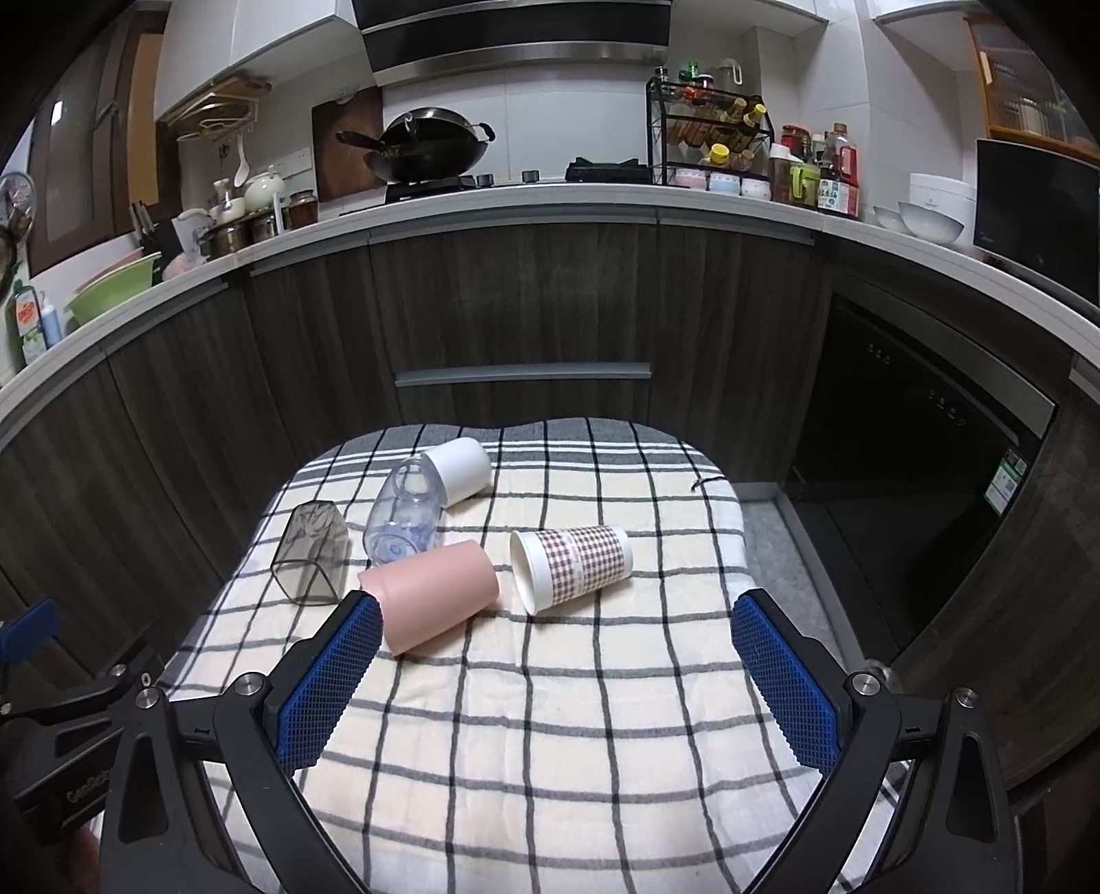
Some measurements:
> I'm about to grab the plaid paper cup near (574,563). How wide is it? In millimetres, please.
Somewhere near 58 millimetres.
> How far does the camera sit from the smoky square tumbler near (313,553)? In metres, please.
The smoky square tumbler near (313,553) sits about 0.323 metres away.
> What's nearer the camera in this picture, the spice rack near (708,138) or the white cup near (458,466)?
The white cup is closer to the camera.
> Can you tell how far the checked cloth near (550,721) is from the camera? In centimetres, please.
Roughly 26.8 centimetres.
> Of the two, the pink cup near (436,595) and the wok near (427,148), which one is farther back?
The wok sits farther back.
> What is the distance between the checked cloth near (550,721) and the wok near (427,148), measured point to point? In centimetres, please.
Around 106.9 centimetres.
